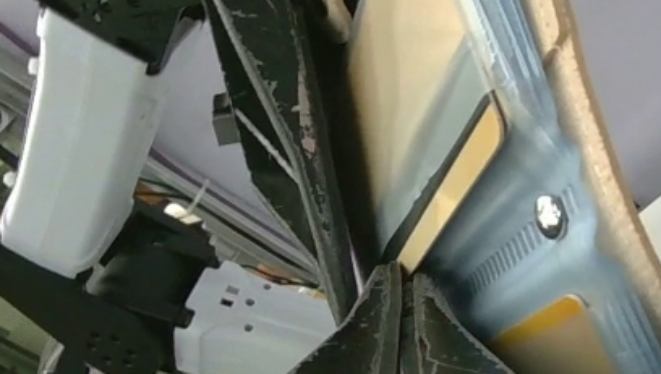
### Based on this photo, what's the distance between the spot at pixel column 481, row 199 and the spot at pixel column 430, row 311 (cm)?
It's about 2.2cm.

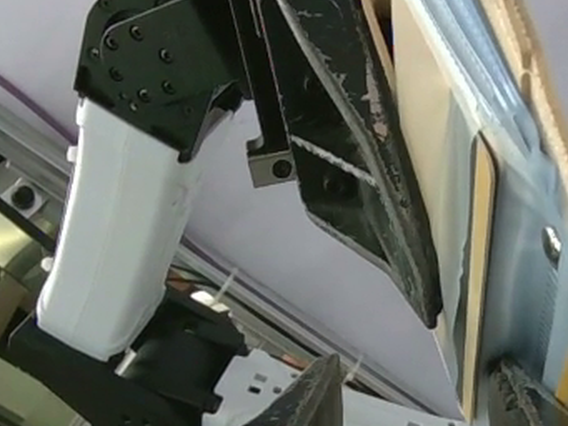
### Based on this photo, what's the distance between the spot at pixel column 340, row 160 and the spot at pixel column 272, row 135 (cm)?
It's about 3.2cm.

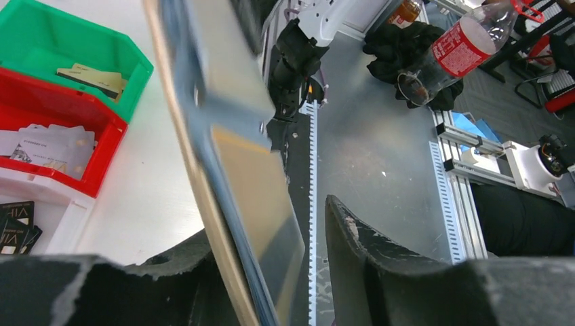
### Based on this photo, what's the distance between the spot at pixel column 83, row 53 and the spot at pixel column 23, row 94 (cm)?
It's about 12.1cm.

